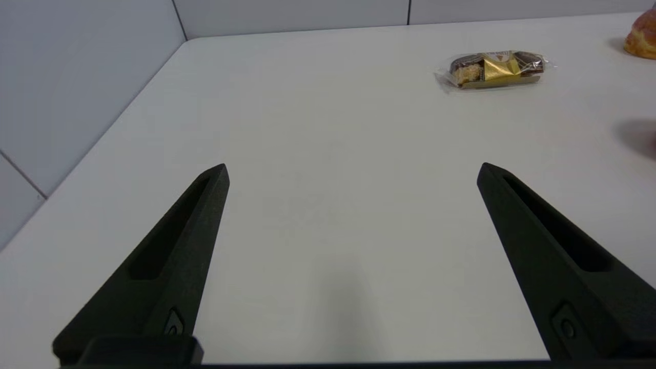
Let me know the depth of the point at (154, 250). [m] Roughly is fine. Roughly 0.08 m.
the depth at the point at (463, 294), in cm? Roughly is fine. It's about 22 cm away.
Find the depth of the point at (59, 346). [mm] It's about 60 mm away.
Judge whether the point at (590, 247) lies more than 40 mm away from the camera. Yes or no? yes
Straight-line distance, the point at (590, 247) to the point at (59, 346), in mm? The distance is about 117 mm.
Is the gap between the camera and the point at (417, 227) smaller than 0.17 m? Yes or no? no
